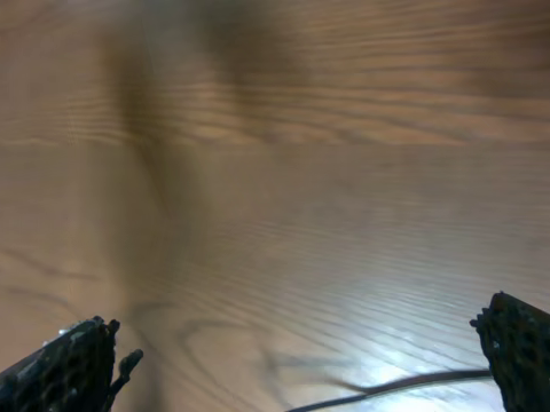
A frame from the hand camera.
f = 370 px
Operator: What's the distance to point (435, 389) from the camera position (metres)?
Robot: It's 0.27m away.
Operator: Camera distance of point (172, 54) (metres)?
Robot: Maybe 0.44m.
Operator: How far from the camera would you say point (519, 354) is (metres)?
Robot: Somewhere near 0.07m.
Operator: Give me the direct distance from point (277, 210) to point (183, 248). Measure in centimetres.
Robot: About 13cm, straight-line.
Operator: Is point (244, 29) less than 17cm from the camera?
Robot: No.
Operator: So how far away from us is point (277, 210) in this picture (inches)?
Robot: Approximately 14in.
